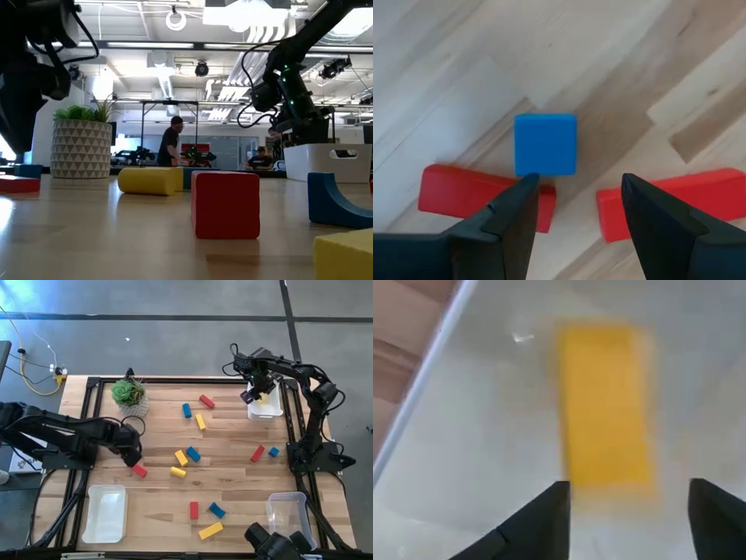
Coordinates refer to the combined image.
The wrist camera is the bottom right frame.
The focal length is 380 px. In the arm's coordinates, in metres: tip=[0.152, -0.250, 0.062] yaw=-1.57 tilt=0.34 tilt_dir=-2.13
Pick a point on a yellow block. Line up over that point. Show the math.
Yellow block: at (606, 421)
Spot straight below the gripper: (583, 410)
Offset right in the image ≈ 0.009 m
Offset up in the image ≈ -0.005 m
Image right, in the arm's axes = (cos(yaw), sin(yaw)) = (cos(-1.57), sin(-1.57)) = (0.001, -1.000)
Image up, in the arm's axes = (-sin(yaw), cos(yaw)) = (1.000, 0.001)
Move = offset right * image right + offset up * image up = 0.009 * (0.001, -1.000) + (-0.005) * (1.000, 0.001) = (-0.005, -0.009) m
Goal = tip + move = (0.152, -0.250) + (-0.005, -0.009) = (0.147, -0.259) m
Distance to move = sqrt((-0.005)^2 + (-0.009)^2) = 0.010 m
Already lined up (within 0.02 m)? 0.010 < 0.02, so yes
